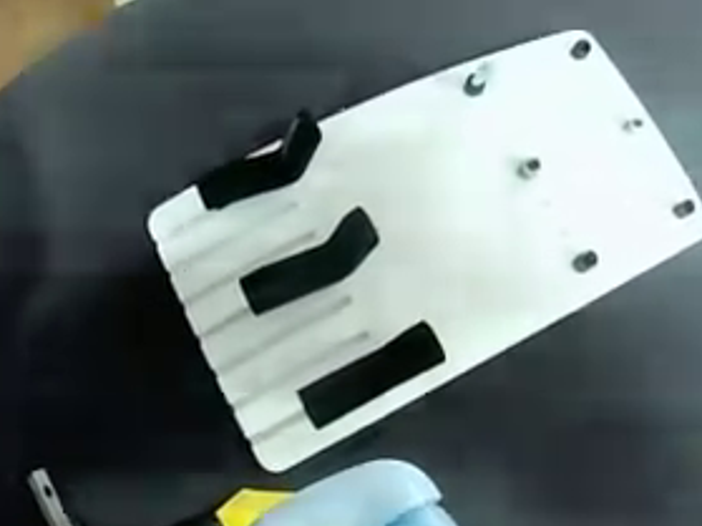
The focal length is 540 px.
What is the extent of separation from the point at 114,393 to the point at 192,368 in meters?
0.051

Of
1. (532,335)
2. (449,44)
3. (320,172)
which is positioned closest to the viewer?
(532,335)

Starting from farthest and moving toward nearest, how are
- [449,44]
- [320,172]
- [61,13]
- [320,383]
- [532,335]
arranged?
[61,13] → [449,44] → [320,172] → [532,335] → [320,383]

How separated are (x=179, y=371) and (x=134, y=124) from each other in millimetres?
160

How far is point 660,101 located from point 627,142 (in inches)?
2.12

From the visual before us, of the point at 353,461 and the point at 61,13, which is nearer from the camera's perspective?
the point at 353,461

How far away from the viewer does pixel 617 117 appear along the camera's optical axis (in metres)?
0.297

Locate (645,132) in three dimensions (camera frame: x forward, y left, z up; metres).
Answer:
(0.294, -0.179, 0.091)

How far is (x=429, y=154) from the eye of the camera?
0.292 metres

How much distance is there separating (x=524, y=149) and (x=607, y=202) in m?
0.057

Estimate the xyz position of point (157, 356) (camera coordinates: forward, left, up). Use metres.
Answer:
(0.278, 0.107, -0.046)

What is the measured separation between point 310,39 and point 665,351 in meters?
0.289

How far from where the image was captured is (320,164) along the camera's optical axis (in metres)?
0.292

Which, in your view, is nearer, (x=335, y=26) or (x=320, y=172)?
(x=320, y=172)

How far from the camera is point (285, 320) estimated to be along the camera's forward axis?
27.1 cm

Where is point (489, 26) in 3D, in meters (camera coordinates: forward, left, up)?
(0.323, -0.084, 0.161)

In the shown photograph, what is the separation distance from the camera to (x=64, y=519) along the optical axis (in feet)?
0.451

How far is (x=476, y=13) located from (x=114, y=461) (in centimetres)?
35.3

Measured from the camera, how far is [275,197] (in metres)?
0.289

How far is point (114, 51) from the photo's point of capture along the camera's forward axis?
334 millimetres

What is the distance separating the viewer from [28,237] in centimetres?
30.1

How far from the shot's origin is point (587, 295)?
0.269 m

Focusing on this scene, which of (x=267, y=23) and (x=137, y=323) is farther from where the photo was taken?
(x=267, y=23)
